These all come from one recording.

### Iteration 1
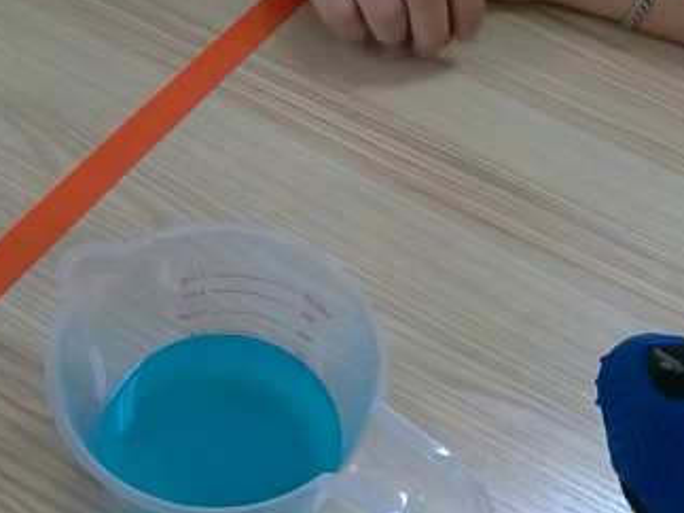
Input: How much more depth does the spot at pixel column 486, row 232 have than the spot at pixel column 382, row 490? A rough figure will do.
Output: The spot at pixel column 486, row 232 is farther by 6 inches.
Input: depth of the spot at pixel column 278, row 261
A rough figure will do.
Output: Close to 10 inches.
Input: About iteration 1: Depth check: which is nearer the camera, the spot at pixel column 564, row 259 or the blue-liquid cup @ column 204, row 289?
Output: The blue-liquid cup @ column 204, row 289 is nearer the lens.

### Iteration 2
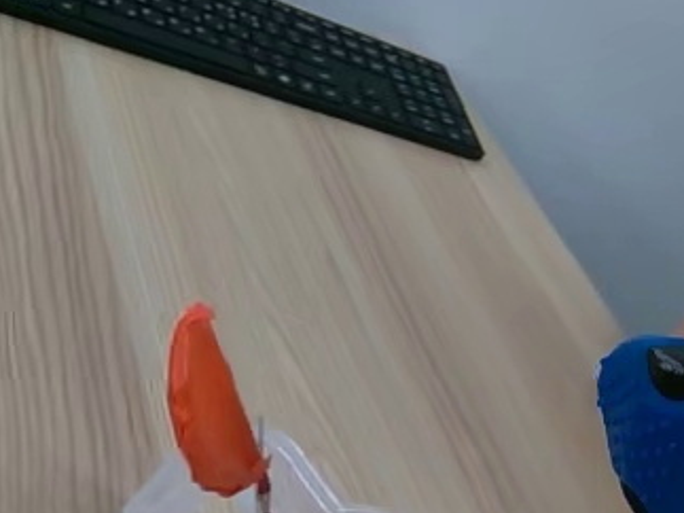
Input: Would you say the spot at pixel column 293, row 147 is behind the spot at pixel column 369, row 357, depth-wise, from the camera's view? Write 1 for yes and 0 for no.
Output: 1
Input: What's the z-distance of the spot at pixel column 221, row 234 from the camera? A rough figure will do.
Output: Approximately 18 inches.

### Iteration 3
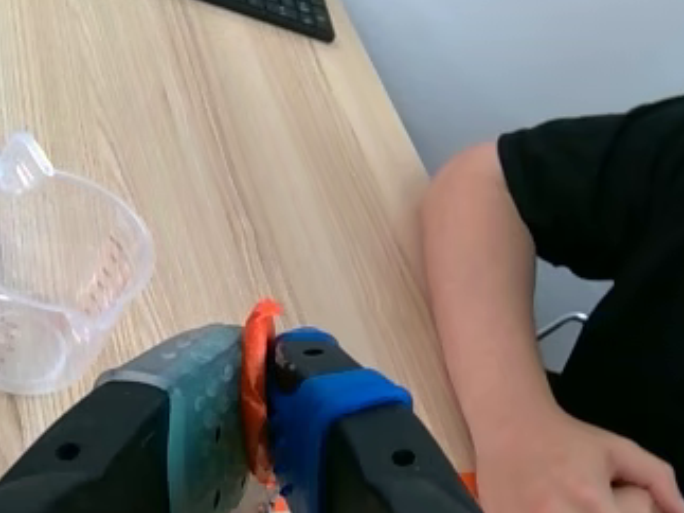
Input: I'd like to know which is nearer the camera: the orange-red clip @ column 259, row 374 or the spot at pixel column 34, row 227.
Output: That would be the orange-red clip @ column 259, row 374.
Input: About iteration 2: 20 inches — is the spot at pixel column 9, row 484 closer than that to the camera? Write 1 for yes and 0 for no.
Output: 1
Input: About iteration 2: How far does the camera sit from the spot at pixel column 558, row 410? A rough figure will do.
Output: Close to 19 inches.

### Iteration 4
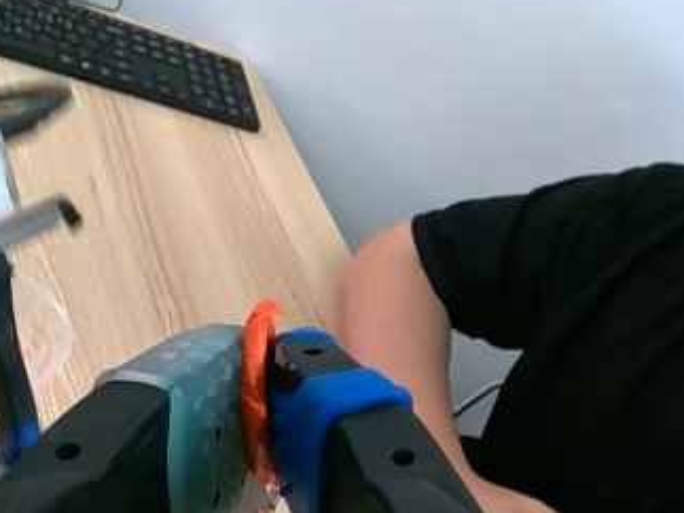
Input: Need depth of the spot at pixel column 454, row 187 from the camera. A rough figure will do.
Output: About 39 inches from the camera.
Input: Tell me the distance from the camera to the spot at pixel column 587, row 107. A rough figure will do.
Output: I'd estimate 36 inches.
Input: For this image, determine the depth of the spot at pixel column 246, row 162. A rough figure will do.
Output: About 33 inches from the camera.

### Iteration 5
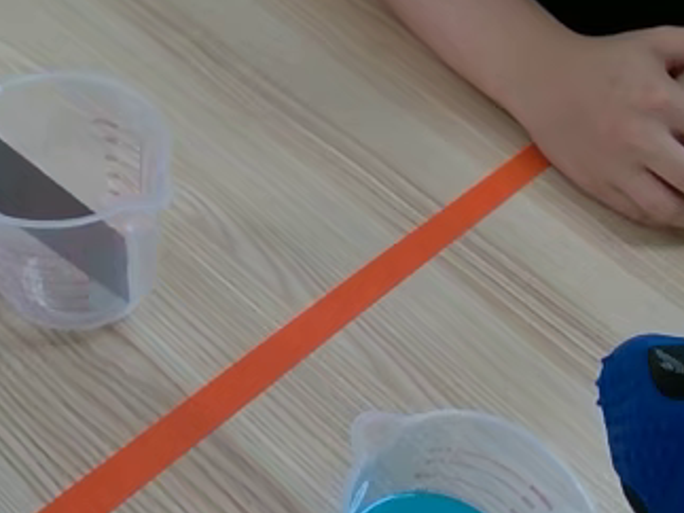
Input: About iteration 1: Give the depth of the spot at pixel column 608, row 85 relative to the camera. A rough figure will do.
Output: It's roughly 18 inches from the lens.
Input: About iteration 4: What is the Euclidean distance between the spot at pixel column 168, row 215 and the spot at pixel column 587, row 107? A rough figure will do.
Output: My estimate is 19 inches.
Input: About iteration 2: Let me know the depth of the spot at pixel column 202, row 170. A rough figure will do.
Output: 19 inches from the camera.
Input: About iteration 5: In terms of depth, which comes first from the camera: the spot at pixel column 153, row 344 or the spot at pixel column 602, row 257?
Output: That would be the spot at pixel column 153, row 344.
